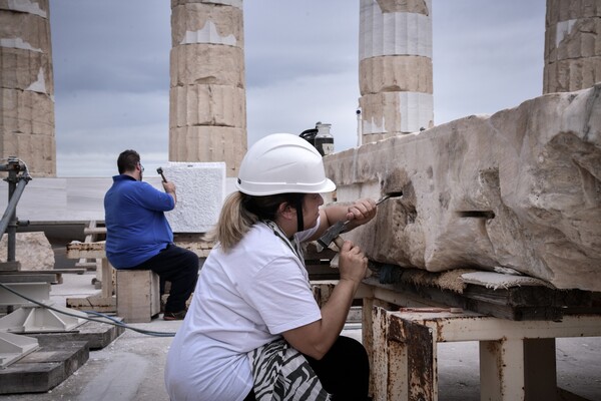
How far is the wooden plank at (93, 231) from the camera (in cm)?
934.4
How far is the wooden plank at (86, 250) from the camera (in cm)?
690.6
